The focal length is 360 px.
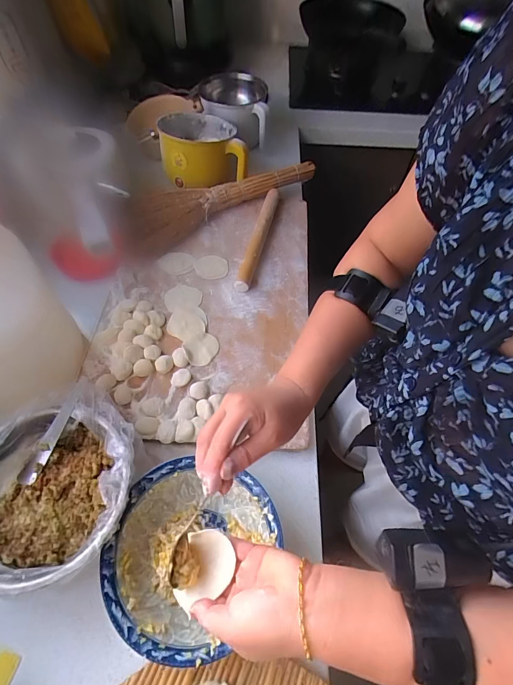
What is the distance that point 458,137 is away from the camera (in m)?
0.234

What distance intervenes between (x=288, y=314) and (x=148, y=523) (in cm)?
39.2

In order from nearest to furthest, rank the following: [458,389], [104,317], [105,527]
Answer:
1. [458,389]
2. [105,527]
3. [104,317]

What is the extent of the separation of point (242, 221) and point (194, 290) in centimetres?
22.2

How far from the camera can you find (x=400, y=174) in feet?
3.927

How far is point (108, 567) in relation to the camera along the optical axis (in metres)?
0.402

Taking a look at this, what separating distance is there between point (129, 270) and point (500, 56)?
62.9cm

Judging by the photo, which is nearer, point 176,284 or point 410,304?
point 410,304

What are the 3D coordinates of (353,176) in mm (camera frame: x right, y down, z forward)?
(308, -528, 1140)

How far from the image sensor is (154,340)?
1.993 ft

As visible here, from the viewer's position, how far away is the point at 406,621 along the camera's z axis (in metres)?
0.240

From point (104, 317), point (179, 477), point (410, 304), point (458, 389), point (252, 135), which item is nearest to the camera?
point (458, 389)

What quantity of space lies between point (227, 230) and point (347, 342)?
49.0cm

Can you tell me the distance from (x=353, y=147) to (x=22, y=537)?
48.06 inches

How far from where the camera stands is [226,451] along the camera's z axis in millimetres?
303

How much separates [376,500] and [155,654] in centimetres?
30.1

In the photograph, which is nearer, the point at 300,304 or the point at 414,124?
the point at 300,304

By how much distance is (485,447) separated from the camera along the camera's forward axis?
0.723 feet

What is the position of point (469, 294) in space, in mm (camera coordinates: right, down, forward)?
(128, -29, 215)

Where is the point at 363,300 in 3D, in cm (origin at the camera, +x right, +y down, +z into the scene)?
(11.1, -4.4, 37.2)

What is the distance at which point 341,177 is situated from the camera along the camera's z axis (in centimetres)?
113.9

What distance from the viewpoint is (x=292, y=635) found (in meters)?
0.243

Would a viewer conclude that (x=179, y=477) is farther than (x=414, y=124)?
No
